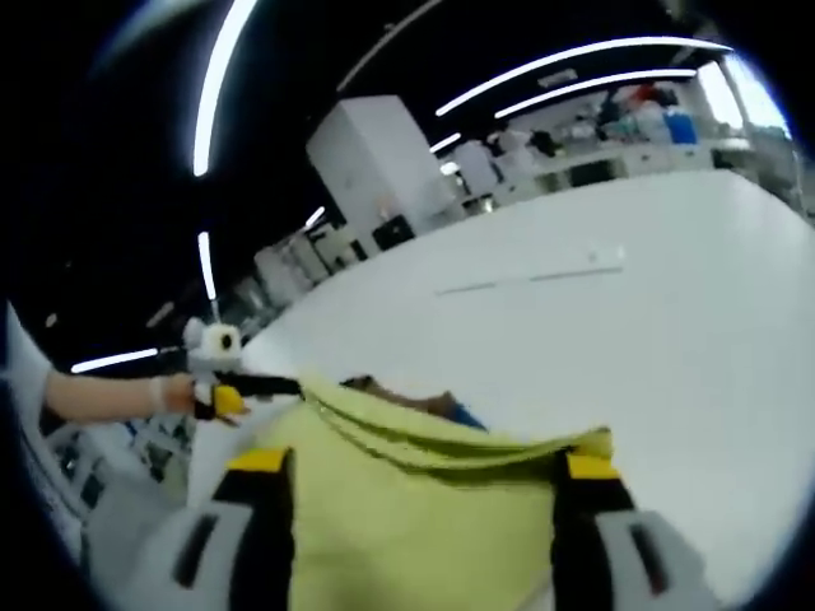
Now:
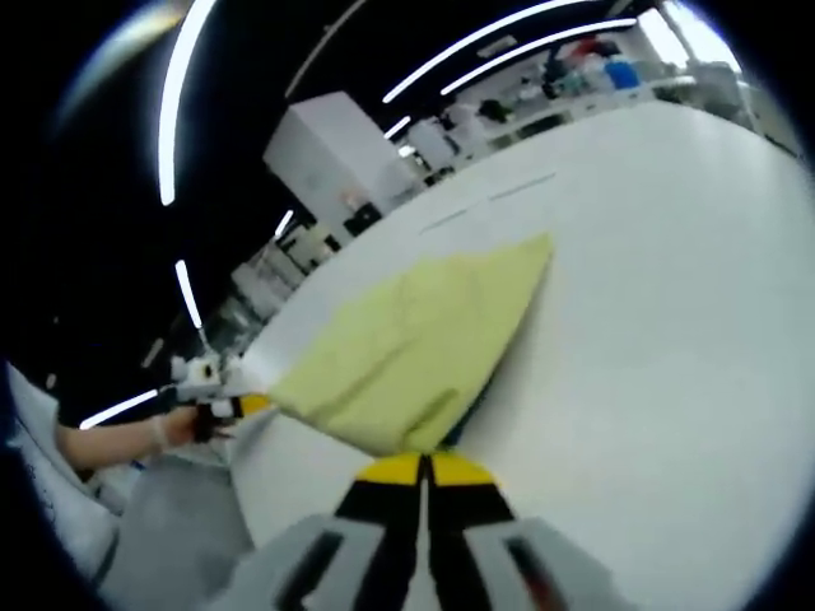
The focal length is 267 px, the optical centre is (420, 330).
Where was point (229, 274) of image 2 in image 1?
[252, 254]
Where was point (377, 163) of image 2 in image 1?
[417, 177]
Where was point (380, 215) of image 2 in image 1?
[410, 233]
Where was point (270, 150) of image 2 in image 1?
[313, 141]
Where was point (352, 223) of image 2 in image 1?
[380, 233]
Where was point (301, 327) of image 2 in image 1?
[287, 362]
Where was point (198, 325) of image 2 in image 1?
[211, 296]
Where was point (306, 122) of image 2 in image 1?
[353, 121]
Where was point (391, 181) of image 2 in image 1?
[428, 198]
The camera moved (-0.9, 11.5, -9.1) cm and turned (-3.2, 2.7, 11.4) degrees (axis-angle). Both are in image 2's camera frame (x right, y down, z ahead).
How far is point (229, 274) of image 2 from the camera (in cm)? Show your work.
Same point in image 1: (252, 254)
Lens distortion: too large to triangulate
Depth ~ 479.2 cm
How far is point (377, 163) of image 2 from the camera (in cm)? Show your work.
Same point in image 1: (417, 177)
Lens distortion: too large to triangulate
Depth ~ 273.8 cm
